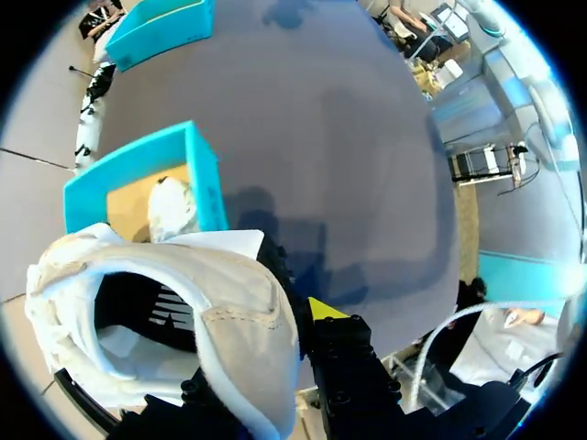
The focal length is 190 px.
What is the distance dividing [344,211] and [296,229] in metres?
0.104

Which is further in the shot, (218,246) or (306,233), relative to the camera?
(306,233)

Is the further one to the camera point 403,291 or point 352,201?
point 403,291

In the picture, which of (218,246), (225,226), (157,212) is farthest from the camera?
(225,226)

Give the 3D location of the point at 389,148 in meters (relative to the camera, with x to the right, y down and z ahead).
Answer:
(0.234, -0.182, 0.398)

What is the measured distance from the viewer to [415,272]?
420 millimetres

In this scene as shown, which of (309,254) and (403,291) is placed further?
(403,291)

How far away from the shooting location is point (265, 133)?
350mm

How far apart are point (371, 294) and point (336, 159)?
0.309 metres

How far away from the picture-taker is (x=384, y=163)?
15.57 inches

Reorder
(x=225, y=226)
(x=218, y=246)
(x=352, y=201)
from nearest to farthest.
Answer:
(x=218, y=246) < (x=225, y=226) < (x=352, y=201)

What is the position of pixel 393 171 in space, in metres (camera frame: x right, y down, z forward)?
(0.238, -0.124, 0.400)

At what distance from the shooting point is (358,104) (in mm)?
383

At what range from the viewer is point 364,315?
15.65 inches

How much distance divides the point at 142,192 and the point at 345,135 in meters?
0.444

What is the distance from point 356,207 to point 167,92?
0.515 metres

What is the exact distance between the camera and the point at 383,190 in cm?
39.6

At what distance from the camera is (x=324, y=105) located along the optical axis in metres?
0.368

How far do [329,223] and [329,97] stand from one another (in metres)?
0.289

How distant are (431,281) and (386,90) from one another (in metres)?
0.558

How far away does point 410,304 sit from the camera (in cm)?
42.1

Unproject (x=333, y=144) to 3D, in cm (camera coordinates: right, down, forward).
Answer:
(8.7, -16.7, 37.3)

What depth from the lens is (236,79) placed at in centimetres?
33.4
